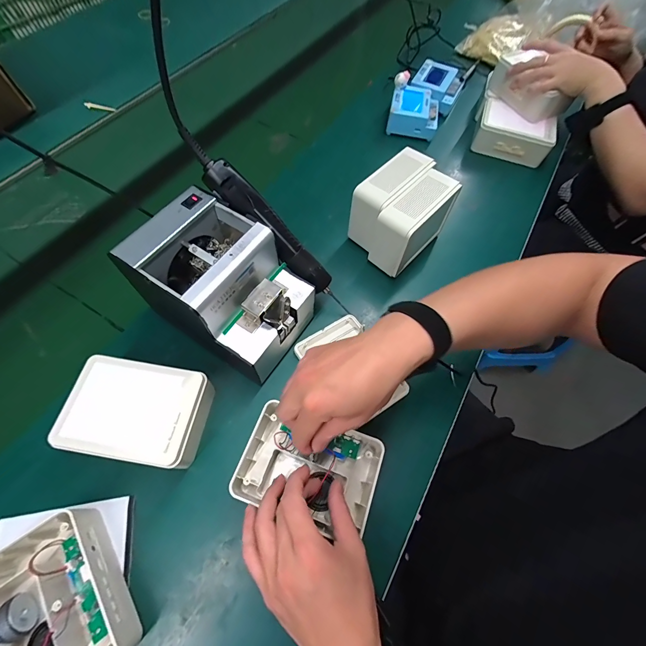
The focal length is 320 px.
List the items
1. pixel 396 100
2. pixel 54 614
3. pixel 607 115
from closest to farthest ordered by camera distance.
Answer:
pixel 54 614 → pixel 607 115 → pixel 396 100

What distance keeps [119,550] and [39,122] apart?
32.36 inches

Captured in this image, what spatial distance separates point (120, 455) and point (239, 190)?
12.25 inches

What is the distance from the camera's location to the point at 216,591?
1.076 ft

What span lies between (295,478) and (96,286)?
16.63 inches

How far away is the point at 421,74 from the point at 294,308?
0.665 m

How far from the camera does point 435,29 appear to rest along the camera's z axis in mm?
763

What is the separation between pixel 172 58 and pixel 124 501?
1.427 metres

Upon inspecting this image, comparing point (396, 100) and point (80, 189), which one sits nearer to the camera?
point (80, 189)

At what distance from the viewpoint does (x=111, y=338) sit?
0.456 metres

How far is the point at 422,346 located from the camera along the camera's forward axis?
0.272 meters

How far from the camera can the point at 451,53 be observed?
810 millimetres

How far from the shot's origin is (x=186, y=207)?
0.361 metres

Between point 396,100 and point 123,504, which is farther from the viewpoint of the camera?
point 396,100

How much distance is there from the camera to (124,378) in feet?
1.201

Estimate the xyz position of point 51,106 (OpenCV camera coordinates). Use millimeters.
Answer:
(-576, -460, 685)

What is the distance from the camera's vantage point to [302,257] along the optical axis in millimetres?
420

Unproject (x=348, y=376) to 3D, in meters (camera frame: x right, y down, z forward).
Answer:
(0.022, 0.045, 0.270)

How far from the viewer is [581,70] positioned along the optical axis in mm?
547

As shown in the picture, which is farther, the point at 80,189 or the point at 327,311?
the point at 80,189

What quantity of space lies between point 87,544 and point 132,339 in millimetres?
241

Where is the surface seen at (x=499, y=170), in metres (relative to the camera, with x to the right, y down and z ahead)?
(0.350, -0.302, 0.641)

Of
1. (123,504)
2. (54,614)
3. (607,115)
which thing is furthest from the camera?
(607,115)
